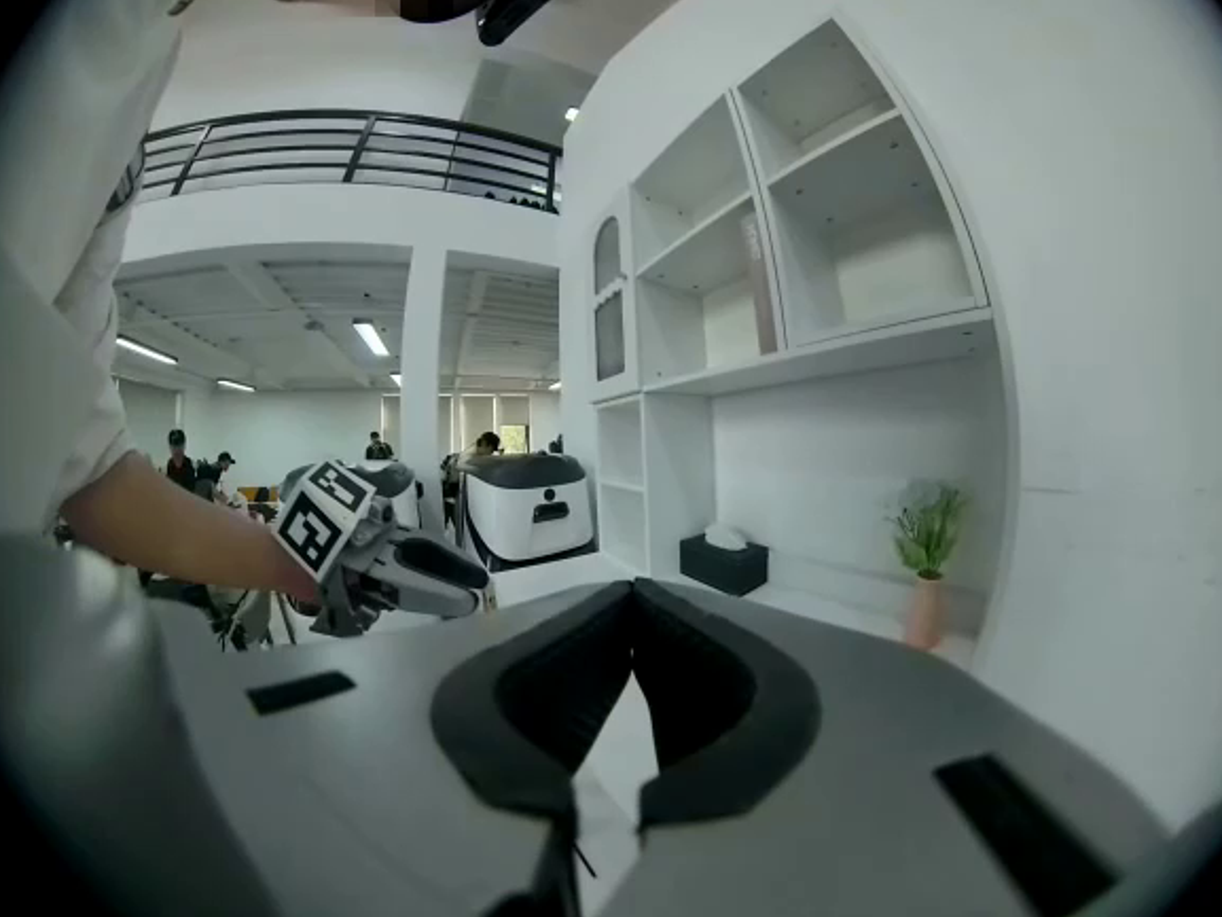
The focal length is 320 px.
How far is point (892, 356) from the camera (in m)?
0.435
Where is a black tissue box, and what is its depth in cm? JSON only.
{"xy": [723, 564], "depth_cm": 71.4}
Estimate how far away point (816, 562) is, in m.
0.643
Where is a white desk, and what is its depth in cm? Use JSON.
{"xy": [841, 606], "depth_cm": 55.5}
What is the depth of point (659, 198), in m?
0.856
